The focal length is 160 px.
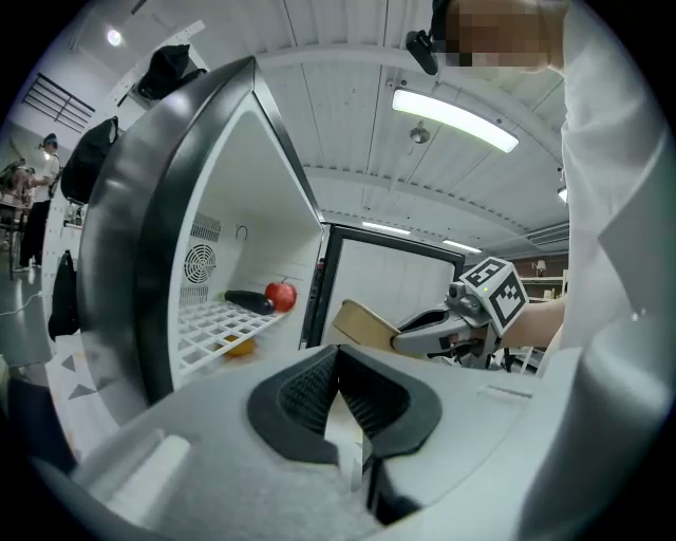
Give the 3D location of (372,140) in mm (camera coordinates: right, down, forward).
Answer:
(465, -1708, 1775)

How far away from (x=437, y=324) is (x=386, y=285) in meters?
0.244

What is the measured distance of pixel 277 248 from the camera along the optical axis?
433 millimetres

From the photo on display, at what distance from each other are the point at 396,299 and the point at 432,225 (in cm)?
418.7

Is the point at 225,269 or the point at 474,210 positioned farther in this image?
the point at 474,210

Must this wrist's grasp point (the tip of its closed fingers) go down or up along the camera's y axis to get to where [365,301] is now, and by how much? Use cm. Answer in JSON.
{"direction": "down", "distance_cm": 4.1}

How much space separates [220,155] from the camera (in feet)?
0.438

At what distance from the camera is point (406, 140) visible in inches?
63.56

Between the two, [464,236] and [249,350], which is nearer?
[249,350]

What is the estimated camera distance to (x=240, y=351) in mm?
365

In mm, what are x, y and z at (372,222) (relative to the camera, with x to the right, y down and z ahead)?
(957, -1242, 4238)

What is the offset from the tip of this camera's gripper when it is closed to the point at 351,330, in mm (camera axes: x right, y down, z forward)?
(11, 36, 107)

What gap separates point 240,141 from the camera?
0.115 metres

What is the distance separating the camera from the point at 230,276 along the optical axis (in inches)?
15.04

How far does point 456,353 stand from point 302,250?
40.9 cm

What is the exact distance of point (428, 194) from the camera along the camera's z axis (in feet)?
8.138

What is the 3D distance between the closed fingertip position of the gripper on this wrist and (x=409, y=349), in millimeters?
131

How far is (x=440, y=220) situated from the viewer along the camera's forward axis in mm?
3342

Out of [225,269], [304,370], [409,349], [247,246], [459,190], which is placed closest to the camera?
[304,370]

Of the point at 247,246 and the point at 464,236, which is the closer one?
the point at 247,246

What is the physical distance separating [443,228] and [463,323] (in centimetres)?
449.1

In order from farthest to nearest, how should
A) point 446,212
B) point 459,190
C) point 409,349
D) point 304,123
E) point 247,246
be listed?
point 446,212
point 459,190
point 304,123
point 247,246
point 409,349

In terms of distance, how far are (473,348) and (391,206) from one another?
378.8cm

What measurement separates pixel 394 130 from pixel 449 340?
228.7 cm

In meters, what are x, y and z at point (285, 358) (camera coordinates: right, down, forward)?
(-0.029, 0.051, 0.080)

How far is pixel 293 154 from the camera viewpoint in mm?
169

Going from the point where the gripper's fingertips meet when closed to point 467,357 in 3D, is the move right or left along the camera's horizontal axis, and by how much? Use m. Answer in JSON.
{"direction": "right", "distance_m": 0.175}
